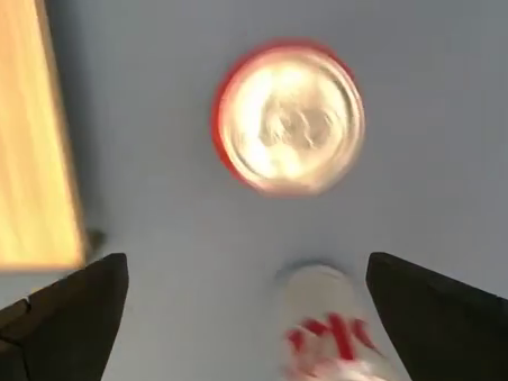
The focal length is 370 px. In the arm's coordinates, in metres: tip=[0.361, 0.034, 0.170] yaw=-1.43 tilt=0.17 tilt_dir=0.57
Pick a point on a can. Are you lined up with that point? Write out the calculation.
Can: at (337, 370)
Going straight down, the gripper lands at: (245, 188)
Gap right in the image ≈ 0.050 m
Gap up in the image ≈ -0.084 m
Image right, in the arm's axes = (cos(yaw), sin(yaw)) = (cos(-1.43), sin(-1.43)) = (0.140, -0.990)
Image up, in the arm's axes = (-sin(yaw), cos(yaw)) = (0.990, 0.140)
Move = gap right × image right + gap up × image up = 0.050 × (0.140, -0.990) + (-0.084) × (0.990, 0.140) = (-0.076, -0.061) m
New position = tip + move = (0.361, 0.034) + (-0.076, -0.061) = (0.285, -0.027) m
Length of the move = √((-0.076)² + (-0.061)²) = 0.097 m
Lined up (within 0.02 m)? 0.097 ≥ 0.02, so no
